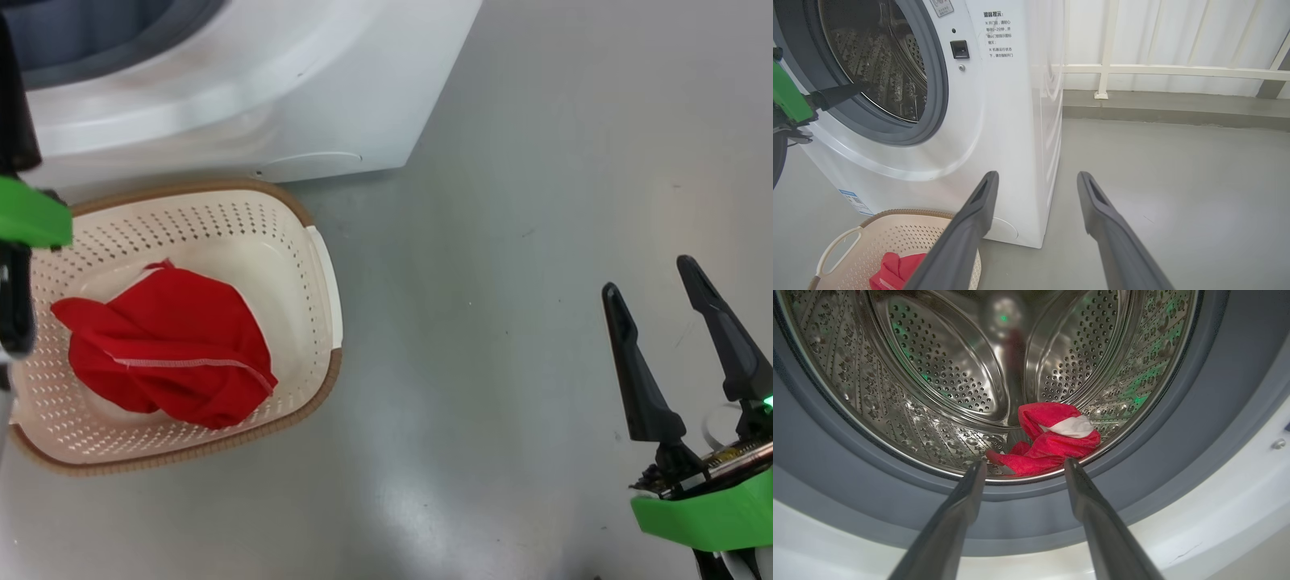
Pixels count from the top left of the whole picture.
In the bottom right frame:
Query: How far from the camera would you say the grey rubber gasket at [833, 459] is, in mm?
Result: Estimated at 140 millimeters.
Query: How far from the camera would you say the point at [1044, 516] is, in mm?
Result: Estimated at 188 millimeters.
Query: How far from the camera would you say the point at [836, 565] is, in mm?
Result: Estimated at 153 millimeters.
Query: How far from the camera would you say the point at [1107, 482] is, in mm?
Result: Estimated at 181 millimeters.
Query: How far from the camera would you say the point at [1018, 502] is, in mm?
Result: Estimated at 202 millimeters.
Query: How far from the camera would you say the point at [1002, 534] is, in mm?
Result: Estimated at 175 millimeters.
